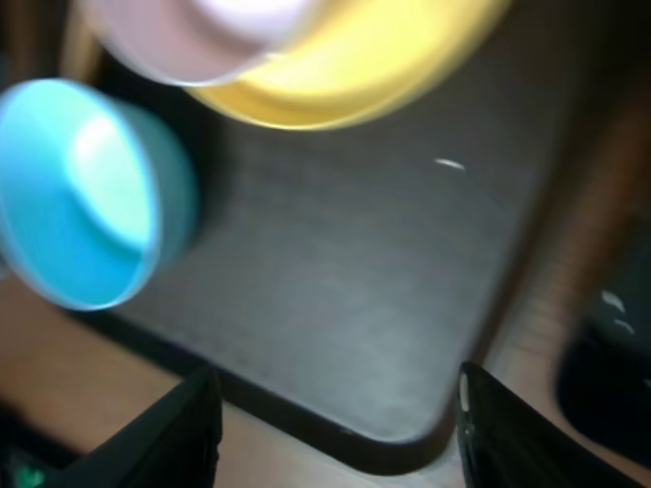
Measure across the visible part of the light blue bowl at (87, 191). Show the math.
Physical span ~ 12.2 cm
Edges: (0, 97), (155, 270)
Span in the image = sqrt((155 - 0)**2 + (270 - 97)**2) = 232 px
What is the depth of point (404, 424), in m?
0.243
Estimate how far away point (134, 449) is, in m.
0.062
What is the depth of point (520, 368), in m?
0.209
